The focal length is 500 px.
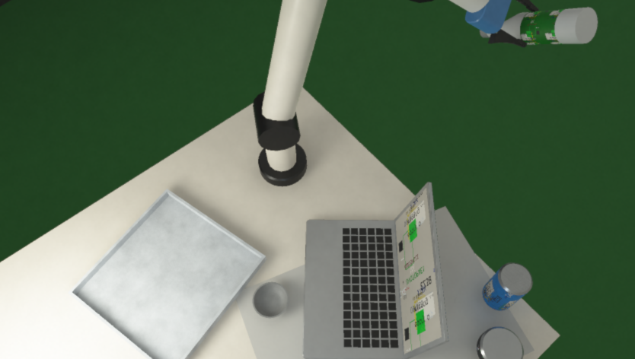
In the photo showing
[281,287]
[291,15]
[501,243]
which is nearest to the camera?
[291,15]

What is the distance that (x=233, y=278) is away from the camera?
1.096m

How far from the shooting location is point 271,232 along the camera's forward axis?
115.2cm

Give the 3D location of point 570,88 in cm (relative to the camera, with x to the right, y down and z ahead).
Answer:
(127.8, -45.9, 250.9)

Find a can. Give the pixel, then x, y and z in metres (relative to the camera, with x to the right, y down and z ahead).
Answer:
[507,286], at (0.365, 0.205, 0.955)

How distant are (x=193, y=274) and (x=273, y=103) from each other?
42.7 centimetres

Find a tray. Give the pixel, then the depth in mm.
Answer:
[168,280], 1097 mm

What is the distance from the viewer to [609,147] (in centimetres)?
233.3

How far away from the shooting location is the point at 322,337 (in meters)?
1.022

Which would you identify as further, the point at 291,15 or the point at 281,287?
the point at 281,287

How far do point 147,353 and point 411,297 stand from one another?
1.809ft

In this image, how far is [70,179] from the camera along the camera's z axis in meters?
2.303

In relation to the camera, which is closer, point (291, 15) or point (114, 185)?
point (291, 15)

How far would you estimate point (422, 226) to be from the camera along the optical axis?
0.987 meters

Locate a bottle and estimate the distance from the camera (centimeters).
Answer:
[552, 27], 88.4 centimeters

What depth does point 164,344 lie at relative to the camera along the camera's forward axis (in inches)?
40.57

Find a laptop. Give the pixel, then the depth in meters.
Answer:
[374,286], 1.071 meters

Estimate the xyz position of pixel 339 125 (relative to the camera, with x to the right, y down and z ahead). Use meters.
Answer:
(0.059, -0.142, 1.296)

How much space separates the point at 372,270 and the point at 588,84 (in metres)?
2.025

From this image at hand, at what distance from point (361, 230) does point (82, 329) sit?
0.635 m

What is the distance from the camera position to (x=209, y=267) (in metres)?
1.110
